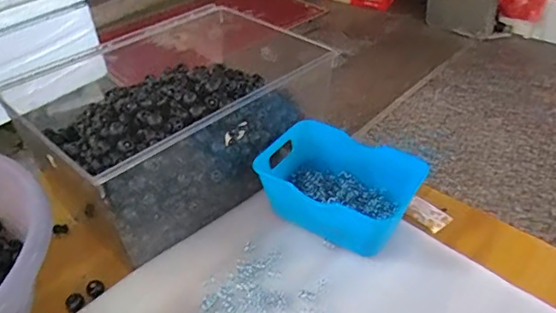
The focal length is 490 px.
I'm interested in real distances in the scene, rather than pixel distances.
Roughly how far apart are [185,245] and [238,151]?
0.109m

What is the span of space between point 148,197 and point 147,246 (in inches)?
2.19

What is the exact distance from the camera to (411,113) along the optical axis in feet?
5.194

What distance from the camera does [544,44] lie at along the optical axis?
201.9 centimetres

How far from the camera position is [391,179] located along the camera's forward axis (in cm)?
51.6

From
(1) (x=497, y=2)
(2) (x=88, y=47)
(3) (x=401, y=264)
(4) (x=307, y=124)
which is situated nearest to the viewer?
(3) (x=401, y=264)

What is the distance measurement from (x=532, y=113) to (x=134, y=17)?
6.240 feet

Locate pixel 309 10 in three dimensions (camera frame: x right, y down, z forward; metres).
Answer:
(0.155, -0.723, 2.431)

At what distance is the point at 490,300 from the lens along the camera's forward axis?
0.442 meters

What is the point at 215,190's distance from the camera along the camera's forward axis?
50.2 cm

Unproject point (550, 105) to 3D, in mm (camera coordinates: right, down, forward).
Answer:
(888, -166, 1599)

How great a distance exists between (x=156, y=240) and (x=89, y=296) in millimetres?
77

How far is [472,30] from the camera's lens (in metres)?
2.051

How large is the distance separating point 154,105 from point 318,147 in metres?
0.179

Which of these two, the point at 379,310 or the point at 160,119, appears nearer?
the point at 379,310

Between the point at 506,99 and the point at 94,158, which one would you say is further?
the point at 506,99

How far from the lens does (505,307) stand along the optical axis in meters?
0.436

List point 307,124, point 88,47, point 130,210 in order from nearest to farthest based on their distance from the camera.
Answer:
1. point 130,210
2. point 307,124
3. point 88,47

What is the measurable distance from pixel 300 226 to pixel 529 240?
0.238 meters

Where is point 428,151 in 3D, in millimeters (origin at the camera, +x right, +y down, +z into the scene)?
(435, -14, 1422)

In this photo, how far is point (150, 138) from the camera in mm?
467

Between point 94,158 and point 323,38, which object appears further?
point 323,38

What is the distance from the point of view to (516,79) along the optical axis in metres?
1.768
